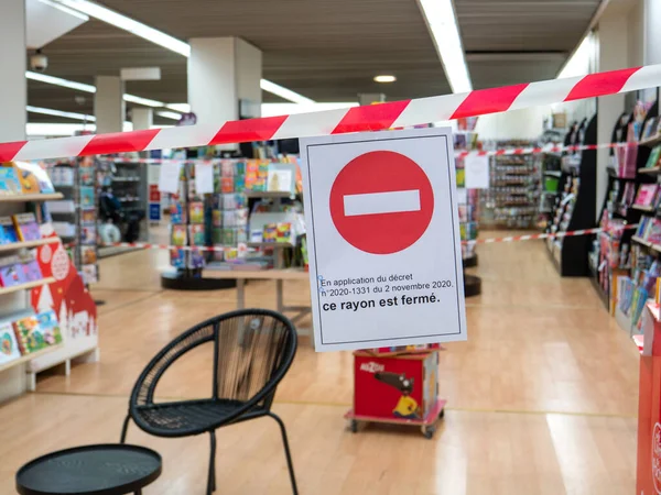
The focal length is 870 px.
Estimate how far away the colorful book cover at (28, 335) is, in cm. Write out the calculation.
Edge pixels: (22, 317), (35, 351)
Actual size: about 22.6 cm
Size in the image = sqrt((35 - 22)^2 + (351 - 317)^2) = 36 px
Depth = focal length * actual size / size in the image = 870 * 22.6 / 36 = 546.2 cm
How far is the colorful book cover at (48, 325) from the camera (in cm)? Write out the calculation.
Edge pixels: (44, 311), (55, 344)
Actual size: about 22.7 cm
Size in the image = sqrt((55 - 44)^2 + (344 - 311)^2) = 35 px
Depth = focal length * actual size / size in the image = 870 * 22.7 / 35 = 564.3 cm
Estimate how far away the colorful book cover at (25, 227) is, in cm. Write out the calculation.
Edge pixels: (23, 213), (30, 241)
Actual size: about 18.3 cm
Size in the image = sqrt((30 - 23)^2 + (241 - 213)^2) = 29 px
Depth = focal length * actual size / size in the image = 870 * 18.3 / 29 = 549.0 cm
